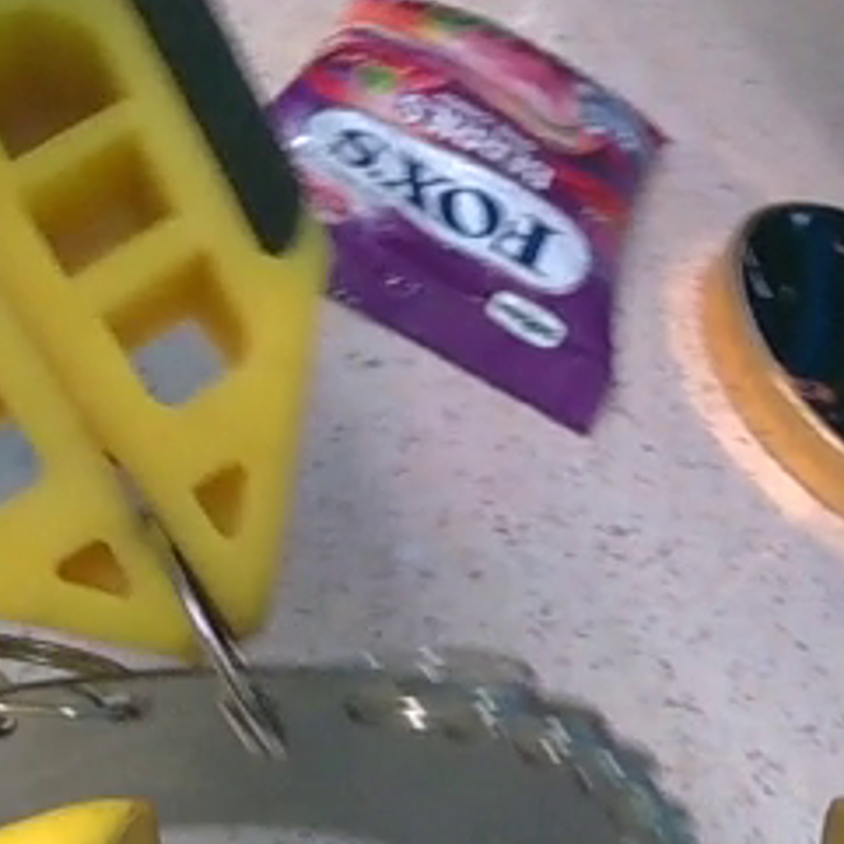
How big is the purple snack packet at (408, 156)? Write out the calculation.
Actual size ≈ 11.7 cm
Edges: (286, 89), (614, 270)
Apparent size = sqrt((614 - 286)^2 + (270 - 89)^2) = 375 px
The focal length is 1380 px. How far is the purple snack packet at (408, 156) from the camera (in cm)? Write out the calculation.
Depth = focal length * actual size / apparent size = 1380 * 11.7 / 375 = 43.1 cm
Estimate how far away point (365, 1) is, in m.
0.483
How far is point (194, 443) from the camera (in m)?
0.114
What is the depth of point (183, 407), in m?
0.113
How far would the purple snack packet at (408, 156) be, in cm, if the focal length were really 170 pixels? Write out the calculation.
Depth = focal length * actual size / apparent size = 170 * 11.7 / 375 = 5.3 cm
